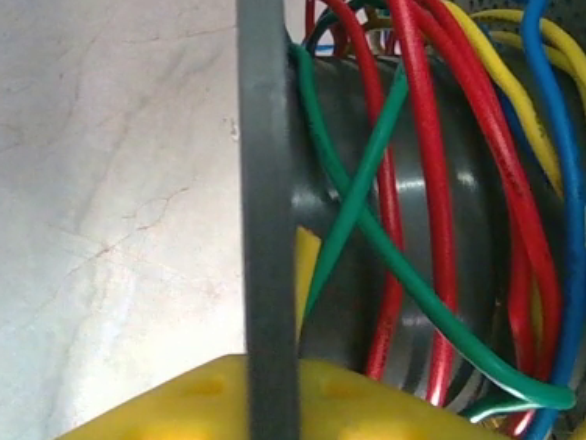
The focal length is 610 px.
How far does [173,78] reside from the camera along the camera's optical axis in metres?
0.30

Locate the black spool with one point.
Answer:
[259, 67]

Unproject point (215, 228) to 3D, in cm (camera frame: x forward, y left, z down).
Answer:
(31.8, 4.0, 0.4)

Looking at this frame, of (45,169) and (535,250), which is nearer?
(535,250)

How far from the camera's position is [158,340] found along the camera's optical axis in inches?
12.86

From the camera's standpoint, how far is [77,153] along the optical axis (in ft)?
0.97

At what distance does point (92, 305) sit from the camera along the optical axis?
31.5cm

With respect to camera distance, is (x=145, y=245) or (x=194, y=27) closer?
(x=194, y=27)

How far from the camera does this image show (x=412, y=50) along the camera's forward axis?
0.282ft

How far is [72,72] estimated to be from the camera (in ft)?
0.94

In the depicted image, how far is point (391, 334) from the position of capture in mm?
108

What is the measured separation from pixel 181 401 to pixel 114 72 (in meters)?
0.24

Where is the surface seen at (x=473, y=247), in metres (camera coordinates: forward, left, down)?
(0.113, -0.032, 0.005)

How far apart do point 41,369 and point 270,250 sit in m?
0.31

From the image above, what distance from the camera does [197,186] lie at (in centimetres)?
31.1

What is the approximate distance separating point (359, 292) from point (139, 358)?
0.24m

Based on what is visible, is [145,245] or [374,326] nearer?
[374,326]

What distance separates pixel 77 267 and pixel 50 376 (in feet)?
0.20
